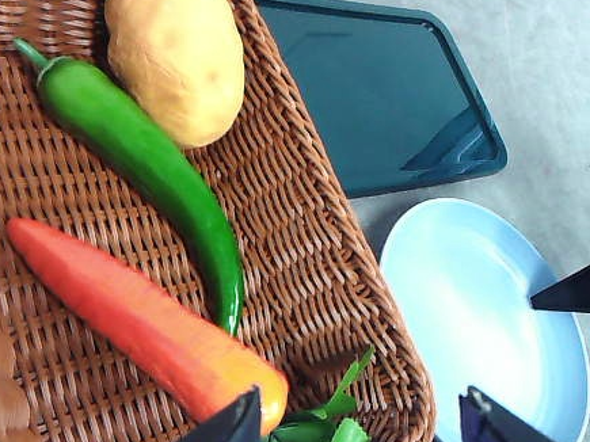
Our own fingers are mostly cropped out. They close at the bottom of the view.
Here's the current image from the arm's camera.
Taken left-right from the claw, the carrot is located 0.09 m to the left.
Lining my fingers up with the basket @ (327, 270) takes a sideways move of 0.02 m to the left.
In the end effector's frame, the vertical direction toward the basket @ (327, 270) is down.
